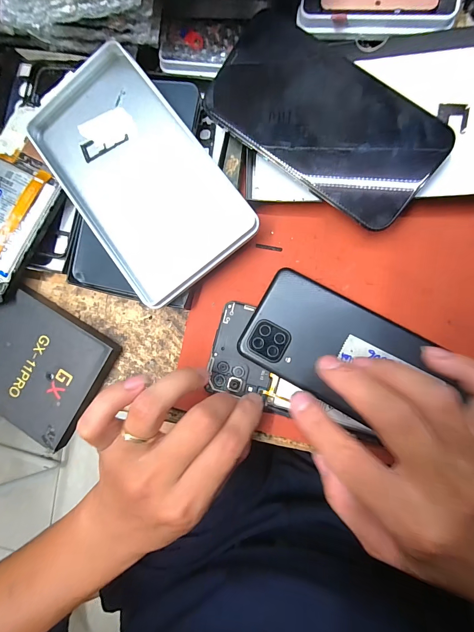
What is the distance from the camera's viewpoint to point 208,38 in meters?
0.238

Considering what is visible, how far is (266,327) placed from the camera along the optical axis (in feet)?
0.733

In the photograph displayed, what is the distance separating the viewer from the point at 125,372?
10.10 inches

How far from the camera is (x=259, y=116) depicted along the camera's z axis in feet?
0.699

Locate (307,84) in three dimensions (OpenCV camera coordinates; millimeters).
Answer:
(47, -153, 205)

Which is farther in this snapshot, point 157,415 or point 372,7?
point 372,7

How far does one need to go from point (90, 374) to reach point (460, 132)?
319mm

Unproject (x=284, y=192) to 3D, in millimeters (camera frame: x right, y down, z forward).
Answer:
(37, -96, 240)

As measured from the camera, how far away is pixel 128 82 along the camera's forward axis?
236 millimetres

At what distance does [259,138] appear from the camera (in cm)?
21.4

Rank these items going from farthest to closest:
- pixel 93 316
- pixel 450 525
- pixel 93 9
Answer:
pixel 93 316 → pixel 93 9 → pixel 450 525

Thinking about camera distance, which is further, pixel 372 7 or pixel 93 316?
pixel 93 316

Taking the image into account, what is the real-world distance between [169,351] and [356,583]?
0.269 meters

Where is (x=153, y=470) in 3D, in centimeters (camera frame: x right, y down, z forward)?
(-4.8, 8.8, 17.6)

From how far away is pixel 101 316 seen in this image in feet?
0.861

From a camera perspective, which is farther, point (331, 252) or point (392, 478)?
point (331, 252)

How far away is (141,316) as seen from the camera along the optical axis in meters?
0.258

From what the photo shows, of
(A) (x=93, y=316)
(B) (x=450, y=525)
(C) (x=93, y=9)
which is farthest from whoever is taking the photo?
(A) (x=93, y=316)

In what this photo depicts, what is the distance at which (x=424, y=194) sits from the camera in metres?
0.221

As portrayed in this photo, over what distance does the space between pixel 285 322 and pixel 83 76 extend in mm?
240

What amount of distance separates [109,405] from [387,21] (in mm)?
295

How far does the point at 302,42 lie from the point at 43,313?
273 mm

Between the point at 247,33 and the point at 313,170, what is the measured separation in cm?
10.3
